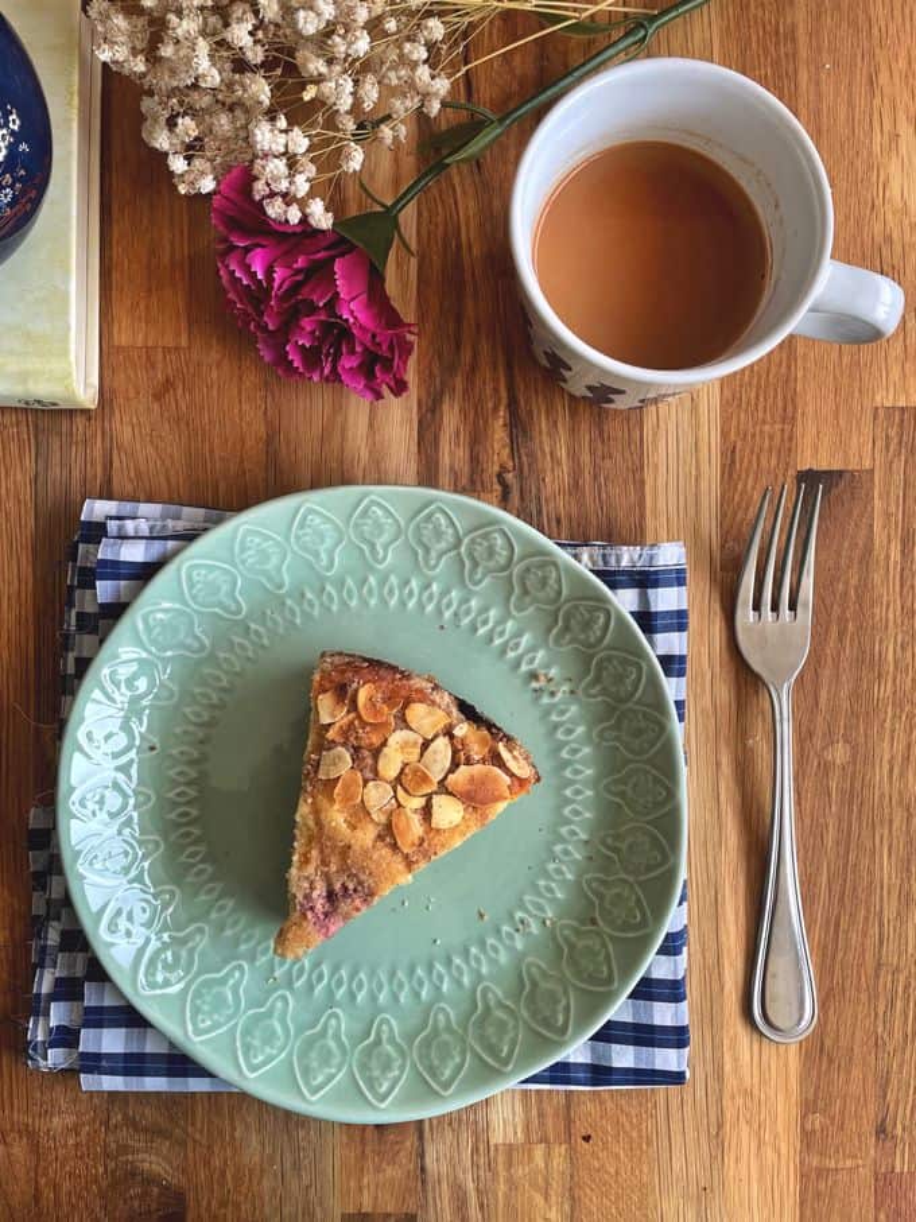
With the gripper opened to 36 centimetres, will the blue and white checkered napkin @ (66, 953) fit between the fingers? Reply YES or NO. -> YES
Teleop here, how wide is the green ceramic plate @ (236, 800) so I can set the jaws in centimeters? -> about 20.7 centimetres
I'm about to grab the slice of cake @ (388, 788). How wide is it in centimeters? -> about 5.9 centimetres
